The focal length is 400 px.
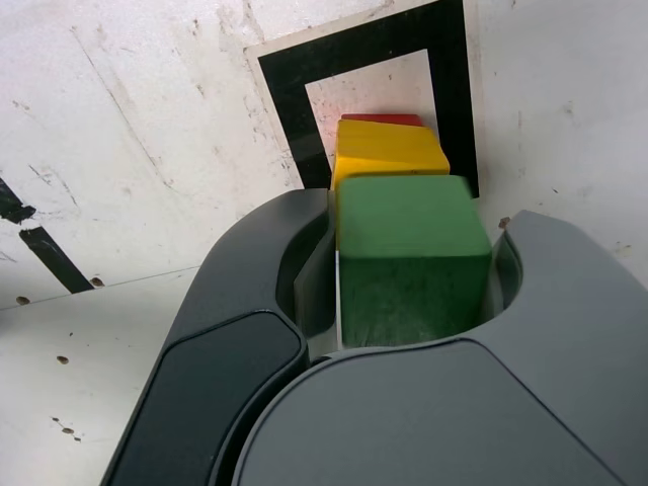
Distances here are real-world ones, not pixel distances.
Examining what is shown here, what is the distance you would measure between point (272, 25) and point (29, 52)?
0.12 meters

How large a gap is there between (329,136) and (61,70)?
0.14 meters

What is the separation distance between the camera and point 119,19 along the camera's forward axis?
182 mm

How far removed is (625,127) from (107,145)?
277mm

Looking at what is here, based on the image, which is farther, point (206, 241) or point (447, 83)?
point (206, 241)

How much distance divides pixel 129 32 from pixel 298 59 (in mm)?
81

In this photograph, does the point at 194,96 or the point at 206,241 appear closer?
the point at 194,96

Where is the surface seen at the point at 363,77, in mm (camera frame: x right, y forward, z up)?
(21, 194, 82)

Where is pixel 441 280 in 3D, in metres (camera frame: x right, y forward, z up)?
(0.030, 0.098, -0.009)

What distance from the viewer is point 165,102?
0.20 m

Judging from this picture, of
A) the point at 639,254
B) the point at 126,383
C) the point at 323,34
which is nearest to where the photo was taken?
the point at 323,34

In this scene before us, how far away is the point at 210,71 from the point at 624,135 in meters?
0.22

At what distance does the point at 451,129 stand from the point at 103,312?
27.1cm

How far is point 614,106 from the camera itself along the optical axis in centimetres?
19.9

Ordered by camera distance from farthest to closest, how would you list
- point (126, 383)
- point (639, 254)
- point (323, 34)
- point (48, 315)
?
point (126, 383), point (48, 315), point (639, 254), point (323, 34)

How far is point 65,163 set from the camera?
225mm

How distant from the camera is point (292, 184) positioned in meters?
0.23

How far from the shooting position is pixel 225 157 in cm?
22.1

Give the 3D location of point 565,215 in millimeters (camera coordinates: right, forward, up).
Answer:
(147, 236, 17)

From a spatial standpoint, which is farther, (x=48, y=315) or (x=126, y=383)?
(x=126, y=383)

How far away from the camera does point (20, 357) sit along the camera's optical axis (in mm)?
328

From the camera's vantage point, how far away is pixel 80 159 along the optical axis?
0.22 metres

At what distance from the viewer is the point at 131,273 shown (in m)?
0.27
